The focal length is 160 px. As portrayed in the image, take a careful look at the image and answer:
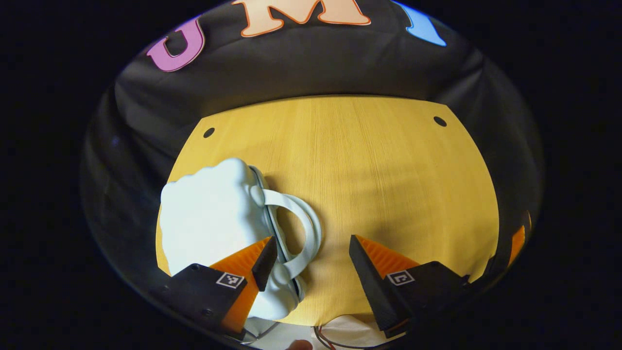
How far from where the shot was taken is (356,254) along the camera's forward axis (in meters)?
0.122

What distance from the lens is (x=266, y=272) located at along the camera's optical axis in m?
0.108

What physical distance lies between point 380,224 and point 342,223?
0.081m

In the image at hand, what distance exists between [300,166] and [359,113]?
27.6 centimetres

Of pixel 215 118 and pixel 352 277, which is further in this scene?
pixel 215 118

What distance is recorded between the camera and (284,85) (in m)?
0.430

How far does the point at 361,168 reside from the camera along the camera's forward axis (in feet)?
1.146

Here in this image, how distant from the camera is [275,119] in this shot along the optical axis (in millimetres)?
458

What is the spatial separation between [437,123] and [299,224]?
59.7cm

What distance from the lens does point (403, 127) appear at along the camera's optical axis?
399mm

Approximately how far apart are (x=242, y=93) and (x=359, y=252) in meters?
0.607

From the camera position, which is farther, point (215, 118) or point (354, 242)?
point (215, 118)

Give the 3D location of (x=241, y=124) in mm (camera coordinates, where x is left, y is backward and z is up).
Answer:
(236, -468, 204)

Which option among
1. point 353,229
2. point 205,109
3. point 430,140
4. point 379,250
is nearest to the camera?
point 379,250

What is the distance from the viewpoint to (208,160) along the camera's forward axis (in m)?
0.410

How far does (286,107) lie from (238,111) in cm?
20.3

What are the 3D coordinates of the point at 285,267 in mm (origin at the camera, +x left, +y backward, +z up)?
(39, -205, -161)

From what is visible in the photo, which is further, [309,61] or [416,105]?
[416,105]

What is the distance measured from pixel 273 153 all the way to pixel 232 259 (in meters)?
0.331

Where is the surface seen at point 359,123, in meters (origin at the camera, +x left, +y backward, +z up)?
(-0.145, -0.417, 0.180)

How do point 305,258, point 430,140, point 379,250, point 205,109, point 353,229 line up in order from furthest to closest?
point 205,109 > point 430,140 > point 353,229 > point 305,258 > point 379,250

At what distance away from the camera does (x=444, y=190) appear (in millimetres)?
294

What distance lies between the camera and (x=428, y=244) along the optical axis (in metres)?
0.242
